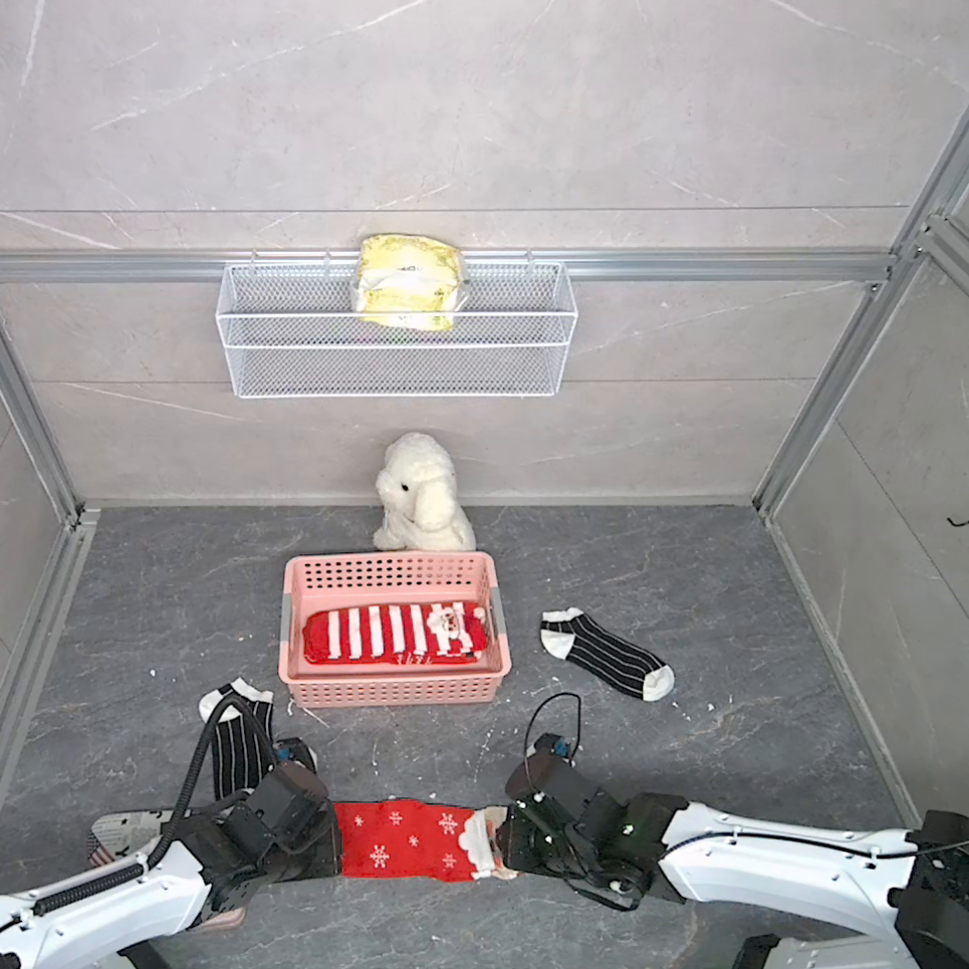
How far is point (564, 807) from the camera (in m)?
0.664
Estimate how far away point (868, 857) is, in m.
0.484
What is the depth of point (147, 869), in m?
0.555
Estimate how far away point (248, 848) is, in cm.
66.8
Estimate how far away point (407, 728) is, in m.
0.972
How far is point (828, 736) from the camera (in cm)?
96.1
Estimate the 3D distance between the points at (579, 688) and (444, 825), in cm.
28.6
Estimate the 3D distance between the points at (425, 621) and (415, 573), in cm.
8.7
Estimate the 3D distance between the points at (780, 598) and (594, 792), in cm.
62.1
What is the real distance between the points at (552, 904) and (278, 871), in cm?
33.2
